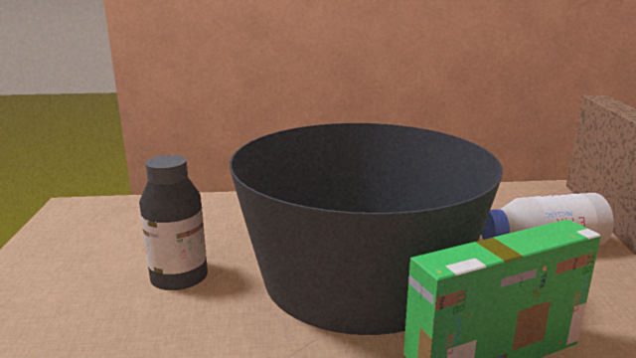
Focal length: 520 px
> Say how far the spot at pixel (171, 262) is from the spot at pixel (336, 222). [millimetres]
158 mm
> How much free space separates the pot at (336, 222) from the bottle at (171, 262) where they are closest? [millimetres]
32 mm
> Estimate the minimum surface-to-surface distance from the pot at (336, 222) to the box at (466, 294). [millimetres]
16 mm
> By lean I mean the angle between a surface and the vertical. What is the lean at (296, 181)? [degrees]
12 degrees
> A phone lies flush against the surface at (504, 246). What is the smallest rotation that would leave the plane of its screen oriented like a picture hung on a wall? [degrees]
90 degrees
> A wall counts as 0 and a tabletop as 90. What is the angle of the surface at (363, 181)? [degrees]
12 degrees
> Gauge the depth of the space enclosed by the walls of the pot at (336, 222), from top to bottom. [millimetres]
96 mm
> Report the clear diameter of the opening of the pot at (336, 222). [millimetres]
197 mm
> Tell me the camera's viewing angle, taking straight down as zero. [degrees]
69 degrees
